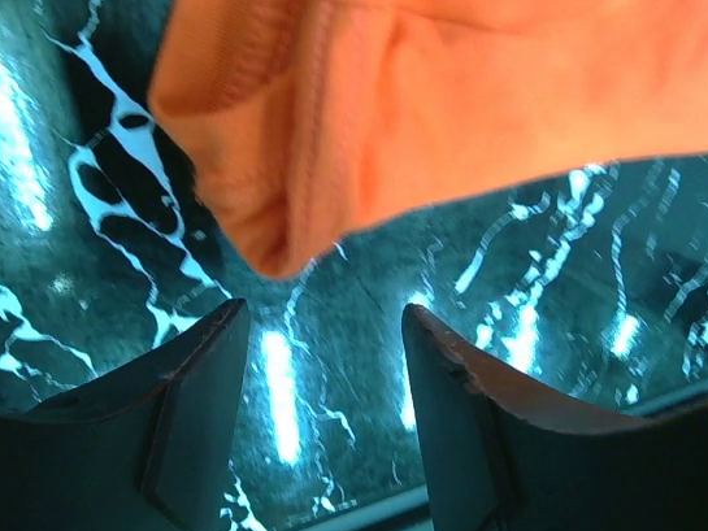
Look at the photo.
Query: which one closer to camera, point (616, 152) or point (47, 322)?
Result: point (47, 322)
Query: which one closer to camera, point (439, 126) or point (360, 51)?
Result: point (360, 51)
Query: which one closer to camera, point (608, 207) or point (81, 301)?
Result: point (81, 301)
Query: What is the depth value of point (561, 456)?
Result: 5.0 cm
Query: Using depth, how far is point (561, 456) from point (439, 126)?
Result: 10.6 cm
